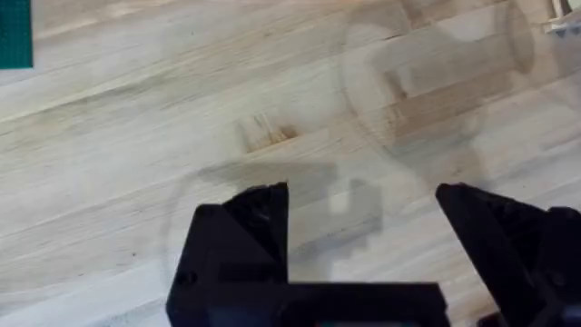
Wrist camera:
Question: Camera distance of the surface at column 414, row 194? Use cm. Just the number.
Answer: 45.6

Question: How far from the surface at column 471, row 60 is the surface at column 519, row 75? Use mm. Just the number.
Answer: 76

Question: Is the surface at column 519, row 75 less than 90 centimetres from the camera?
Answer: yep

